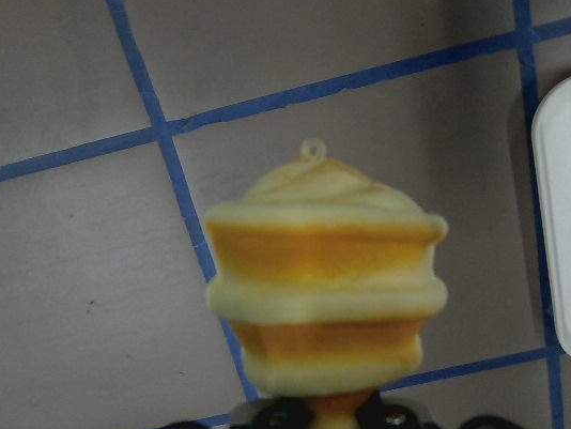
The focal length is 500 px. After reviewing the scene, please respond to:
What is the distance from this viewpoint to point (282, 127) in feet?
1.06

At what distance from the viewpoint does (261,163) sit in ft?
1.09

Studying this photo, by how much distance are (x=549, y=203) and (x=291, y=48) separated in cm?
20.4

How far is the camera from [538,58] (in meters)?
0.31

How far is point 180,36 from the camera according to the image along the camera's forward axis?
303mm

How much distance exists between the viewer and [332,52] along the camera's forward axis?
12.08 inches

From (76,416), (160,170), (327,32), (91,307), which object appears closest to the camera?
(327,32)

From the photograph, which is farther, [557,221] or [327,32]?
[557,221]

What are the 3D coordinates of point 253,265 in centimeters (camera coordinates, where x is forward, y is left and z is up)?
(11.5, 0.7, -1.2)

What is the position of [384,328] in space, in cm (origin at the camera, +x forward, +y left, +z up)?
(11.8, -2.3, -2.7)

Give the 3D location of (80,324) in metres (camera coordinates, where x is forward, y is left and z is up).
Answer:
(0.379, 0.156, -0.084)

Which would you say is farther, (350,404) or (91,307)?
(91,307)

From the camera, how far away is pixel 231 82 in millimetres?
314

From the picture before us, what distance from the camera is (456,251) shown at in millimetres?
357

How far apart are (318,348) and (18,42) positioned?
29.0cm

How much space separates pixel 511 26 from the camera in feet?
0.99

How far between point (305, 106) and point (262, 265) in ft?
0.73

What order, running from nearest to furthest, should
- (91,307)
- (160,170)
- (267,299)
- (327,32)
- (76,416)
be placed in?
(267,299) → (327,32) → (160,170) → (91,307) → (76,416)

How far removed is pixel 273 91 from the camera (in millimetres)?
316

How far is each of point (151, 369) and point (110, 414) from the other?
0.192 feet

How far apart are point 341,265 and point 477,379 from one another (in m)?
0.34

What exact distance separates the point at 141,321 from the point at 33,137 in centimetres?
15.3

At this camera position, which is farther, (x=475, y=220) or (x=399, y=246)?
(x=475, y=220)
